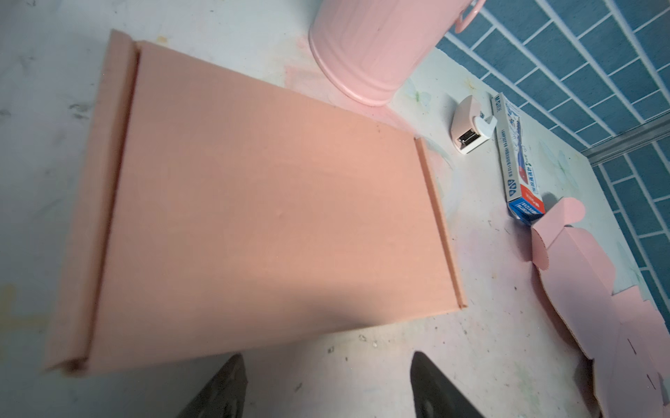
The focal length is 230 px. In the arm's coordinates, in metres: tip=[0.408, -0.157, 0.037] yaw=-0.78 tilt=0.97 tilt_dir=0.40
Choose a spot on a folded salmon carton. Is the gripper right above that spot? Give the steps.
Folded salmon carton: at (271, 217)
Where the gripper would land: (297, 359)
Offset right in the image ≈ -0.027 m
Offset up in the image ≈ 0.053 m
Image right, in the arm's axes = (cos(yaw), sin(yaw)) = (cos(-0.78), sin(-0.78)) = (0.711, -0.703)
Image up, in the arm's axes = (-sin(yaw), cos(yaw)) = (0.703, 0.711)
Move = offset right × image right + offset up × image up = -0.027 × (0.711, -0.703) + 0.053 × (0.703, 0.711) = (0.018, 0.057) m
Goal = tip + move = (0.408, -0.157) + (0.018, 0.057) = (0.426, -0.100) m
Distance to move = √(0.018² + 0.057²) = 0.060 m
Lined up (within 0.02 m)? 0.060 ≥ 0.02, so no
